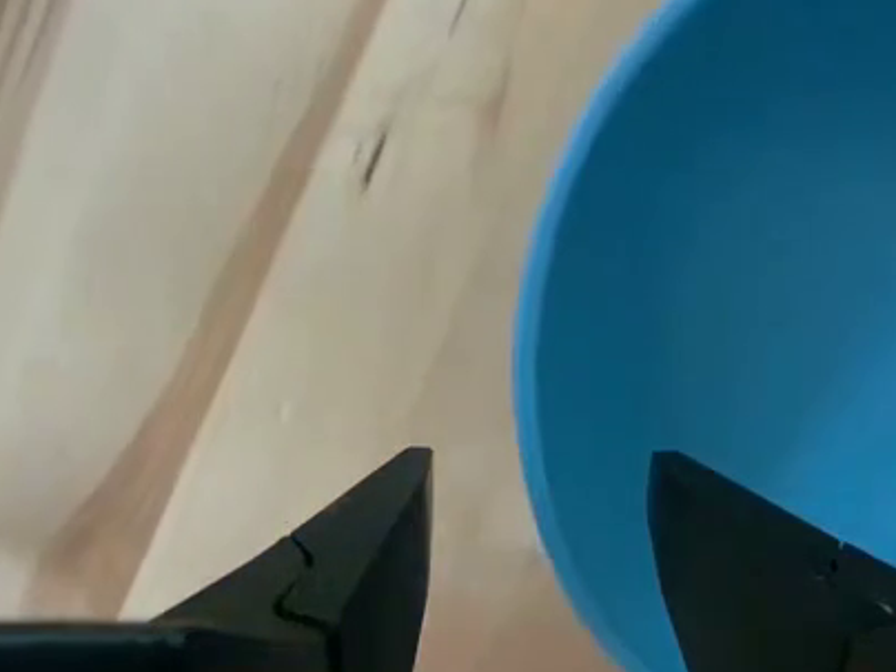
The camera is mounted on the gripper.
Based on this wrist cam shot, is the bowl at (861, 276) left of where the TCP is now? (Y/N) N
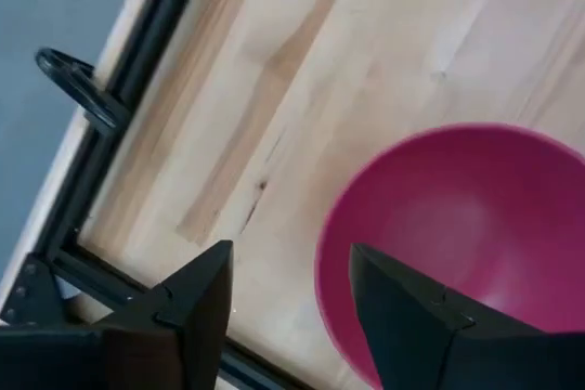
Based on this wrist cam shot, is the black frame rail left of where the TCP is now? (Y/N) Y
